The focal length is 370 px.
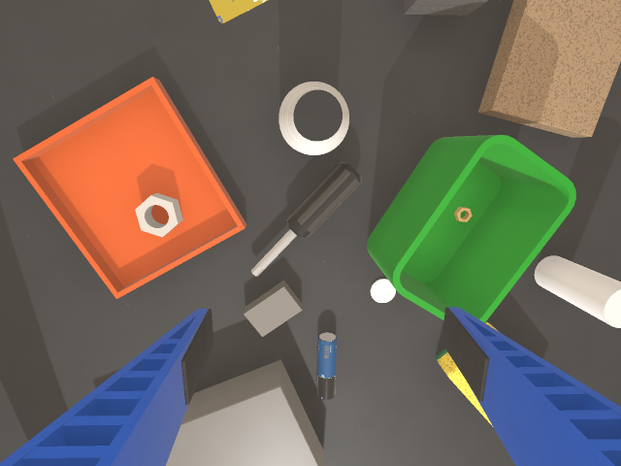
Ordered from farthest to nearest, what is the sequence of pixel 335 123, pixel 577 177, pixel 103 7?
pixel 577 177
pixel 103 7
pixel 335 123

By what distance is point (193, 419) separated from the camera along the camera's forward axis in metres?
0.34

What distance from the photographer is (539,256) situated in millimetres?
374

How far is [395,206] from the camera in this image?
0.34 meters

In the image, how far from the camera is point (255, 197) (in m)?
0.34

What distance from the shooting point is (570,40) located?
0.30 meters

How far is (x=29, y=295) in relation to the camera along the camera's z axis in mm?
350

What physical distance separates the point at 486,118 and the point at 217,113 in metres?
0.24

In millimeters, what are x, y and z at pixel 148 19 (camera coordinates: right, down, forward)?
(-131, -173, 303)

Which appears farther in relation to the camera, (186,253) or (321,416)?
(321,416)

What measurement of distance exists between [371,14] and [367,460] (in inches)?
17.70

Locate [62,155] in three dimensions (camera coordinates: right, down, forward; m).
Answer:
(-0.212, -0.066, 0.320)

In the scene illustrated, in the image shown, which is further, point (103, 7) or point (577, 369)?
point (577, 369)

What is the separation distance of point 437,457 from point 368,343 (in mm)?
169

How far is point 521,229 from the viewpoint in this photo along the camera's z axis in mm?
297

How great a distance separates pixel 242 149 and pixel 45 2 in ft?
0.61

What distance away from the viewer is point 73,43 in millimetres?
304
